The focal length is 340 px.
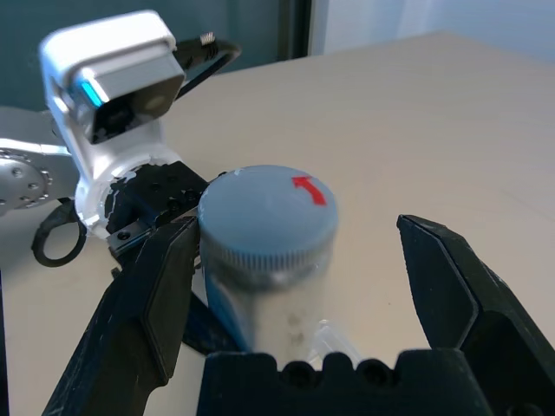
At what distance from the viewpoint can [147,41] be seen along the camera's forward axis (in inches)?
5.76

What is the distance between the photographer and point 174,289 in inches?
3.76

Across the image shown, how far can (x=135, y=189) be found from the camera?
0.590 ft

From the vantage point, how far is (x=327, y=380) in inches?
2.29

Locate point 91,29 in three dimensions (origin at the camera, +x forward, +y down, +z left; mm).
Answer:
(139, -73, 74)

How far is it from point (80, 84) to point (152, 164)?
7.2 cm

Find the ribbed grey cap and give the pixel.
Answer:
[267, 222]

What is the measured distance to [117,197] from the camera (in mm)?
182

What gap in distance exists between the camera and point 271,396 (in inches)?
2.19

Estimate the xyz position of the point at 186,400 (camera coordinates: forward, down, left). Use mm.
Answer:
(267, 153, 67)

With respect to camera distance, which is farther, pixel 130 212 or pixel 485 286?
pixel 130 212

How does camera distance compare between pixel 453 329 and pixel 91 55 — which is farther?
pixel 91 55

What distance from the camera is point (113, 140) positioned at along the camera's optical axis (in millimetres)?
181

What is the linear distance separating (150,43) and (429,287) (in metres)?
0.15

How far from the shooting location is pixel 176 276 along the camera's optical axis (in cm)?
9.8

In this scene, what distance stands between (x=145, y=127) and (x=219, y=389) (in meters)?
0.17

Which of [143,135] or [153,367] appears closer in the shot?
[153,367]

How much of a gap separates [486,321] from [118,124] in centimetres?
16.3
